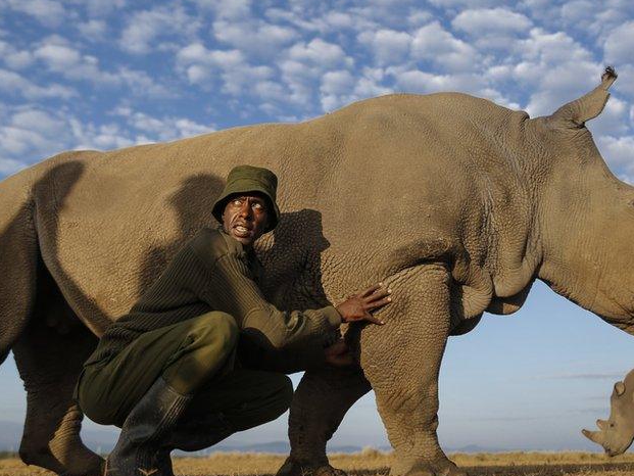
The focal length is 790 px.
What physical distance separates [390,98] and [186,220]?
164cm

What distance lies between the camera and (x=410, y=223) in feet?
14.7

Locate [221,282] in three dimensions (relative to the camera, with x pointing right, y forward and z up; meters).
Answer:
(-0.46, 3.79, -0.21)

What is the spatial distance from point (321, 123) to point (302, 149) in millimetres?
326

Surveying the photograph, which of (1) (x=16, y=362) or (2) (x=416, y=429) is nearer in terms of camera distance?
(2) (x=416, y=429)

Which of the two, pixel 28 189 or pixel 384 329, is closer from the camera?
pixel 384 329

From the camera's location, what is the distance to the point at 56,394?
6684 mm

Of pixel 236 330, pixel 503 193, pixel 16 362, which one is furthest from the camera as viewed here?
pixel 16 362

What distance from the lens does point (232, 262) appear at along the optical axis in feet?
12.4

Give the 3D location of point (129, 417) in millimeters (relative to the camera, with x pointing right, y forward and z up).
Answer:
(-866, 3689, -827)

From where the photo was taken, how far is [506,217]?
5070 mm

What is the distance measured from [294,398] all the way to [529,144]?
235 cm

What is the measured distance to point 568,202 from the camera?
5.32m

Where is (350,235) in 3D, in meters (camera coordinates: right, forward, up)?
(0.19, 4.54, 0.01)

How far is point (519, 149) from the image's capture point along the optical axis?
533 cm

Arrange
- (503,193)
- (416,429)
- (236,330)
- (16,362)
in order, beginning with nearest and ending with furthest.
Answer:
(236,330) → (416,429) → (503,193) → (16,362)

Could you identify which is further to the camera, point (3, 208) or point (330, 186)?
point (3, 208)

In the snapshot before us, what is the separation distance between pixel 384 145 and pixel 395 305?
1.08m

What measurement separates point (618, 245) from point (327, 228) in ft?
6.76

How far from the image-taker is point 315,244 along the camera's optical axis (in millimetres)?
4605

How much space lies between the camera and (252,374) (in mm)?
4079

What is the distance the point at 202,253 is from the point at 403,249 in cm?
118

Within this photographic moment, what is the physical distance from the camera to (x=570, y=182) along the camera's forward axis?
5.38 meters
